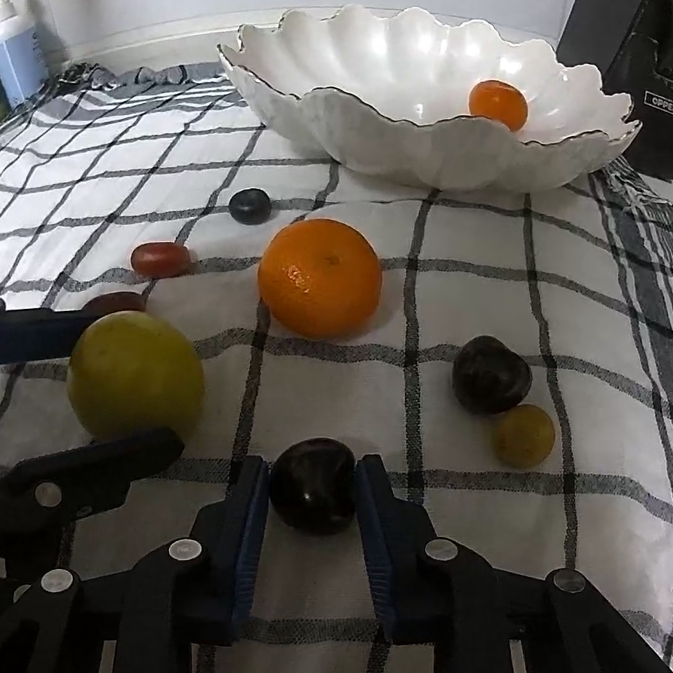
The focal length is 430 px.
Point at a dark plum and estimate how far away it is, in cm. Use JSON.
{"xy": [312, 487], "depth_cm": 11.6}
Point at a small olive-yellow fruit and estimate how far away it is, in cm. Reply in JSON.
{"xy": [524, 434], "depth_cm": 12.9}
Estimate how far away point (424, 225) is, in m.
0.21
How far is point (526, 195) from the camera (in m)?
0.23
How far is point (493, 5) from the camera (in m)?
0.32
